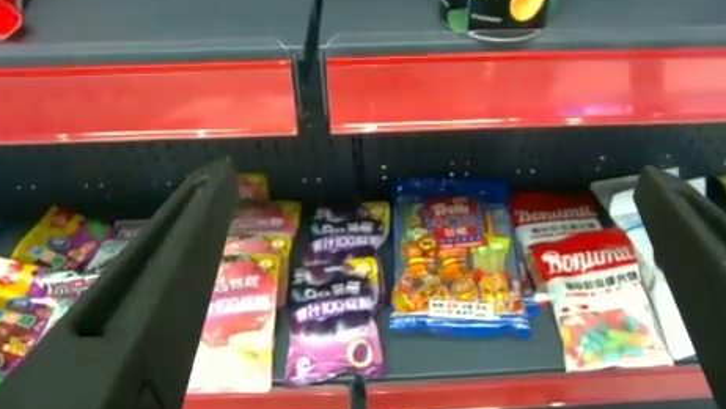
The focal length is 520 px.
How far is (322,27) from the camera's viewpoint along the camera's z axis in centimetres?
29.4

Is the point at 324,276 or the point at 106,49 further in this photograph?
the point at 324,276

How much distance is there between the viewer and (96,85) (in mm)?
290

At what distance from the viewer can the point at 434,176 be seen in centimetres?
74.4

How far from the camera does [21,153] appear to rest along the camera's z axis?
0.753 meters

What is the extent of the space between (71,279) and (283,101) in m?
0.523

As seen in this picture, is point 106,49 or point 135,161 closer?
point 106,49

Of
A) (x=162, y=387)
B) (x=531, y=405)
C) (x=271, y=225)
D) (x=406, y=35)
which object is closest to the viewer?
(x=162, y=387)

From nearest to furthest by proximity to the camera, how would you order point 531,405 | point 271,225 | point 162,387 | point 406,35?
point 162,387 → point 406,35 → point 531,405 → point 271,225

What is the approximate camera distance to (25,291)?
689 mm

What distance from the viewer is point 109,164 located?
2.497ft

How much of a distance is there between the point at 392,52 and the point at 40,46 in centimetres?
19.4

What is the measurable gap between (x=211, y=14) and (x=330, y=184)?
1.492 feet

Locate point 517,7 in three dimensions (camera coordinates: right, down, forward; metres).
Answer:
(0.081, -0.102, 0.264)

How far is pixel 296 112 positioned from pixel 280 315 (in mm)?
401

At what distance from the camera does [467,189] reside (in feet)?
2.380

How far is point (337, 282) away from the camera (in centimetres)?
65.9

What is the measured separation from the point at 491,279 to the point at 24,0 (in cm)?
51.7

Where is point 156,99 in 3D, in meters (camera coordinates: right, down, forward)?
(-0.112, -0.057, 0.291)

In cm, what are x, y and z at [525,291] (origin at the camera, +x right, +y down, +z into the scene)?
(20.1, 10.8, 62.6)

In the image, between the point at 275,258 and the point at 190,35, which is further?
the point at 275,258

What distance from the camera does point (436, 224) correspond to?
683mm

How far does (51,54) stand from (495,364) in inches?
19.84
